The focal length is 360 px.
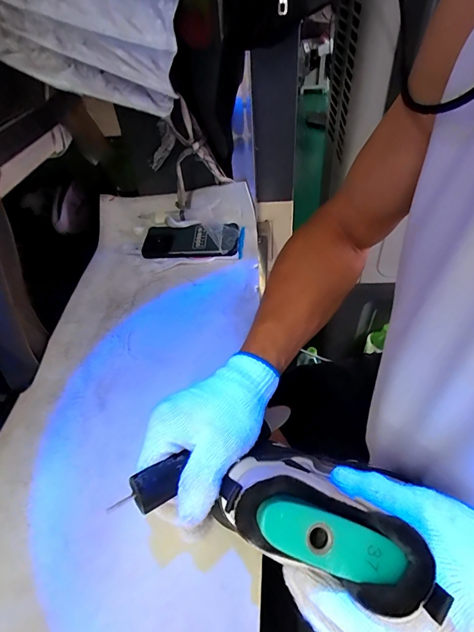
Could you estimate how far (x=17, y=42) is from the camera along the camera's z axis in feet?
1.20

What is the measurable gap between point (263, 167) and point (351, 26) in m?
0.34

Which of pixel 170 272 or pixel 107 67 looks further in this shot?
pixel 170 272

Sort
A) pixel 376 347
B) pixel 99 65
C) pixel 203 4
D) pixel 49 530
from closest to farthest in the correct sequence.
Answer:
pixel 49 530 → pixel 99 65 → pixel 203 4 → pixel 376 347

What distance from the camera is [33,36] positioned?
0.35 metres

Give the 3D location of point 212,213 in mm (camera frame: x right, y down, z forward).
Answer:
(-43, -183, 642)

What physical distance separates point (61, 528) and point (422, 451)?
33.1 centimetres

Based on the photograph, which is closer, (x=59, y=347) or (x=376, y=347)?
(x=59, y=347)

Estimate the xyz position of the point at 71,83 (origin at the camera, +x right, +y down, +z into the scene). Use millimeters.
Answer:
(-173, -244, 377)

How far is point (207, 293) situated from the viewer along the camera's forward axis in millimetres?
560

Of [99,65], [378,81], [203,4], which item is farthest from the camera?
[378,81]

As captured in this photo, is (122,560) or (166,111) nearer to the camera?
(122,560)

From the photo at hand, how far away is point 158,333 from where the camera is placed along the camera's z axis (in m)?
0.51

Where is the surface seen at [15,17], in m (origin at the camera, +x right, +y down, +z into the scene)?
(-0.212, -0.286, 0.344)

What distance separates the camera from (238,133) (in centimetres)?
57.4

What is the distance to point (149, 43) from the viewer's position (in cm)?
38.7

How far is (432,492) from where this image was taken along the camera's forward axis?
26.1cm

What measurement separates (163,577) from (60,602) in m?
0.08

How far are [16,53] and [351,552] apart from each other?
524 mm

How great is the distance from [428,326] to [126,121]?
0.61 meters

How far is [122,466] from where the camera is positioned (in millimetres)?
368

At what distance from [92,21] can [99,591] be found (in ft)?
1.69

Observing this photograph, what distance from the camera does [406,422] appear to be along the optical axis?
321 millimetres
